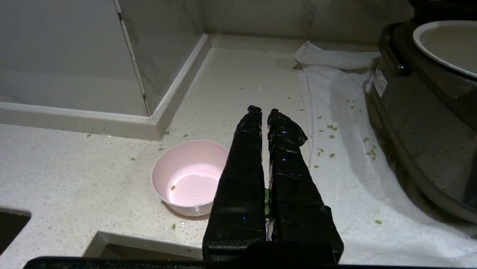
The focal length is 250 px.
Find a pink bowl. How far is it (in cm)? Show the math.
Pixel: (189, 165)
Endpoints: (175, 210), (197, 140)
Size in the image = √((197 - 175)² + (210 - 140)²) = 73 px
Physical size ≈ 11.0 cm
Depth = focal length · physical size / size in the image = 250 · 11.0 / 73 = 37.7 cm
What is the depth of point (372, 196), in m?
0.356
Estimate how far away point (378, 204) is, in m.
0.347
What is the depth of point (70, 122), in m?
0.440
